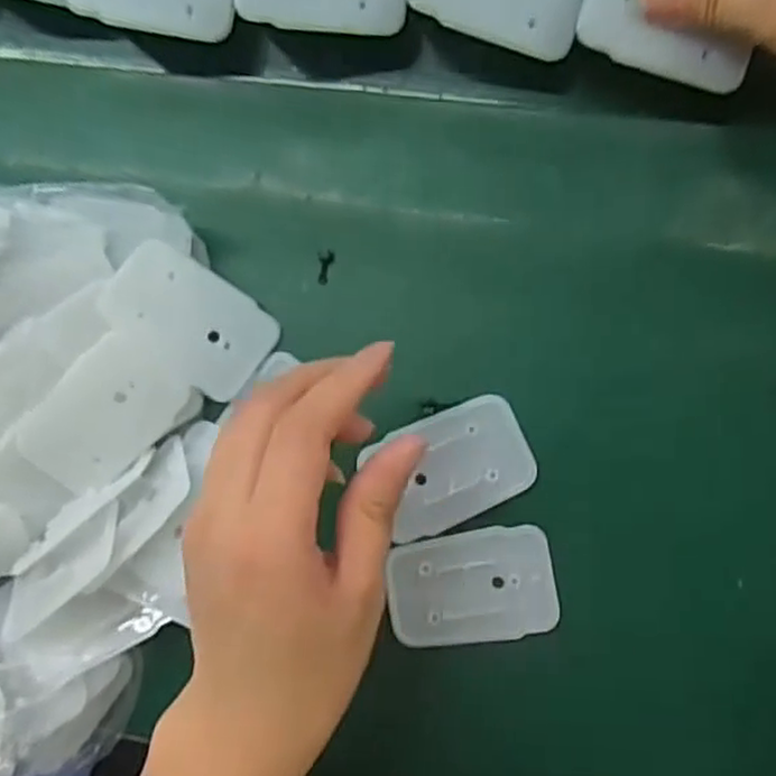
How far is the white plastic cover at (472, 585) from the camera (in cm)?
32.1
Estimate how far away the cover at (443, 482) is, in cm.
32.2
